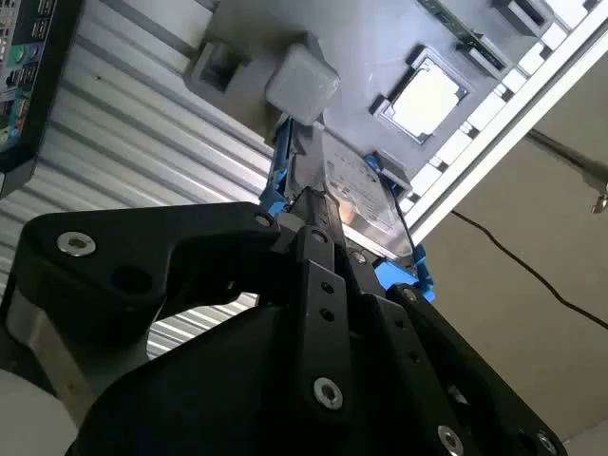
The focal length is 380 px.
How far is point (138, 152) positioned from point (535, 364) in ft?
6.72

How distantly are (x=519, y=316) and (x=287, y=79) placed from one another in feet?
5.69

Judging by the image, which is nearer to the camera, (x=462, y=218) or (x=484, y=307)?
(x=462, y=218)

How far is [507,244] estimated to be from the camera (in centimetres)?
137.7

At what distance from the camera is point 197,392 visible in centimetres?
6.3

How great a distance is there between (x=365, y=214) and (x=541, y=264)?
4.903 ft

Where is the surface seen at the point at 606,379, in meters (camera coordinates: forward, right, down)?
(1.861, 1.519, 0.765)

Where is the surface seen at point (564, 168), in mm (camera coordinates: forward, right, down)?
(1208, 851, -187)

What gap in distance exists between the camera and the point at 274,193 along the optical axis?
0.19 m

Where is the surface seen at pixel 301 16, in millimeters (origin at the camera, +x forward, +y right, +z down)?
(279, 0, -157)

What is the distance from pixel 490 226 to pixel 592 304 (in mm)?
680

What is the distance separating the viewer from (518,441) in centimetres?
7.8

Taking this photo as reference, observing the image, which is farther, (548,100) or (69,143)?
(69,143)

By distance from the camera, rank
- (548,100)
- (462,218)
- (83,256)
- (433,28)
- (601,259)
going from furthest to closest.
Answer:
(601,259) → (462,218) → (548,100) → (433,28) → (83,256)

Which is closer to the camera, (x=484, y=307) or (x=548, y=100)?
(x=548, y=100)

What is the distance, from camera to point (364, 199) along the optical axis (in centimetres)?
25.7

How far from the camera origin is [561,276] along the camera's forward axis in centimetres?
147.3

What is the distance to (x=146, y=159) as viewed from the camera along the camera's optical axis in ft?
1.14

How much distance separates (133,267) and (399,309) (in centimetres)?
6.7

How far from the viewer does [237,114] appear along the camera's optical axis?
0.32m

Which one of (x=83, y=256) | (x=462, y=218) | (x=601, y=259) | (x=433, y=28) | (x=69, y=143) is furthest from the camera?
(x=601, y=259)

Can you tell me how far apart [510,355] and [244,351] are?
2.02m

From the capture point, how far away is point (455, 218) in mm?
1311
